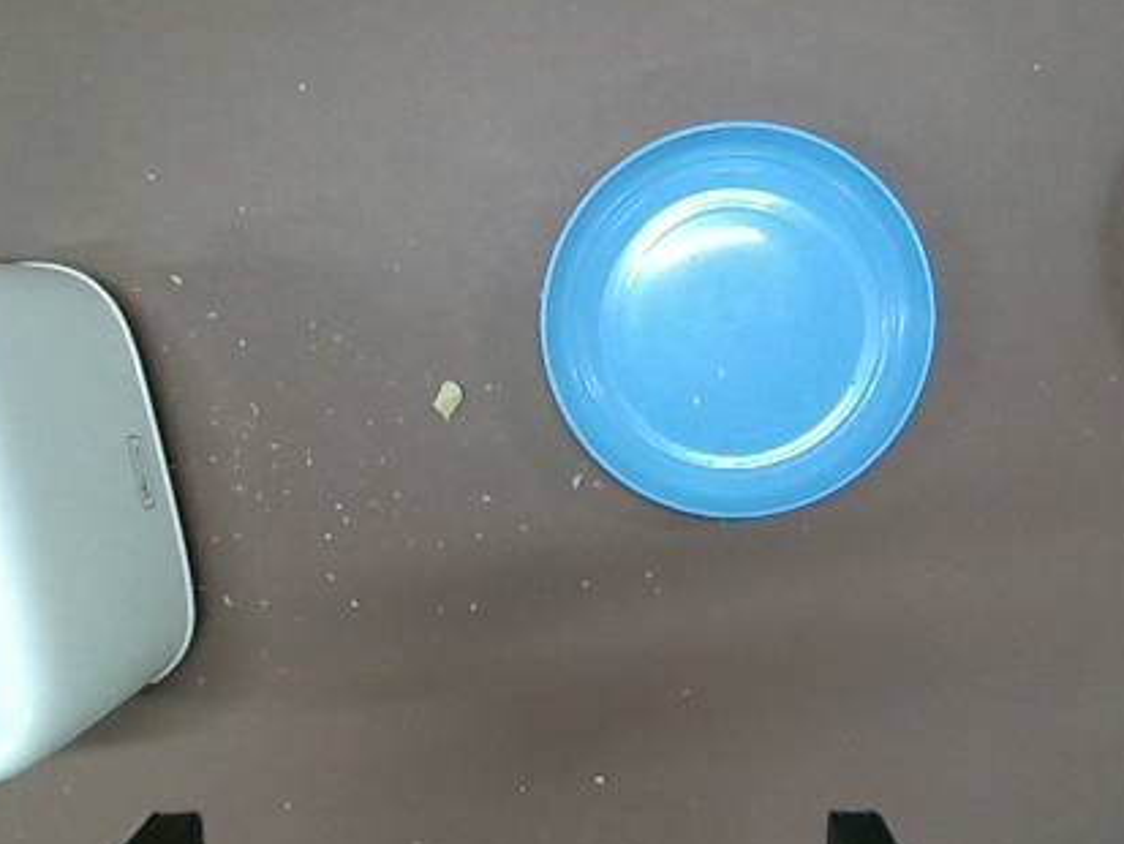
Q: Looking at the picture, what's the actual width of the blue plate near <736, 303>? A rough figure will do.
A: 20 cm
